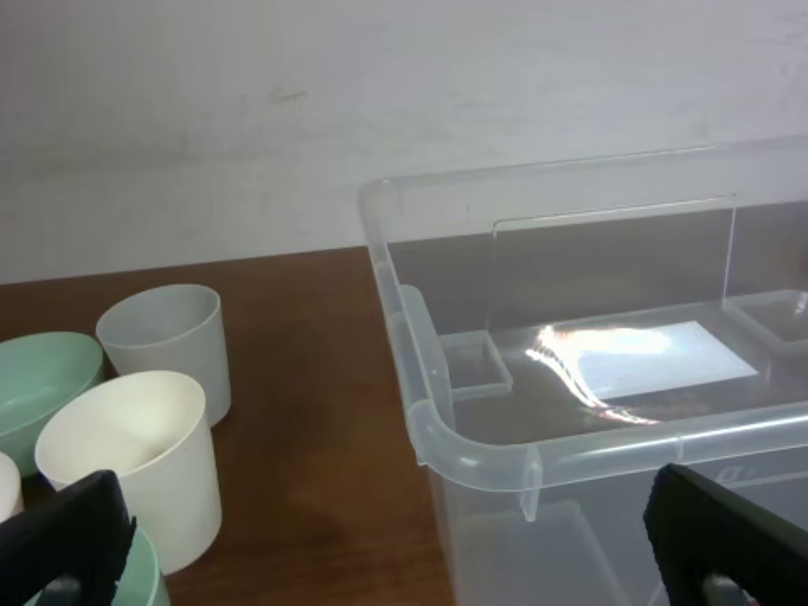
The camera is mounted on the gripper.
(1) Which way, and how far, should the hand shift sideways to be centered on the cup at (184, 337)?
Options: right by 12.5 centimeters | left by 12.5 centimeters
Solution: left by 12.5 centimeters
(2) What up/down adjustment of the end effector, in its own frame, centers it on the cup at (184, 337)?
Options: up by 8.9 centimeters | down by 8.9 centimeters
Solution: down by 8.9 centimeters
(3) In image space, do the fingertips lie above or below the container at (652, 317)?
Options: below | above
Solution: below
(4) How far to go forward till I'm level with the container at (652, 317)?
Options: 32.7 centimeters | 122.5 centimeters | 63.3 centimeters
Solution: 32.7 centimeters
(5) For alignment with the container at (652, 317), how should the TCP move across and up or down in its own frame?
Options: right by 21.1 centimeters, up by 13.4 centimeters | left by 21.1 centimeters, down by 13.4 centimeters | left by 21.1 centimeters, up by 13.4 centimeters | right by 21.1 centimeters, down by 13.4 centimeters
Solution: right by 21.1 centimeters, down by 13.4 centimeters
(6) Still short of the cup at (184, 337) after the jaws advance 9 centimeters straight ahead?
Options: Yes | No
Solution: Yes
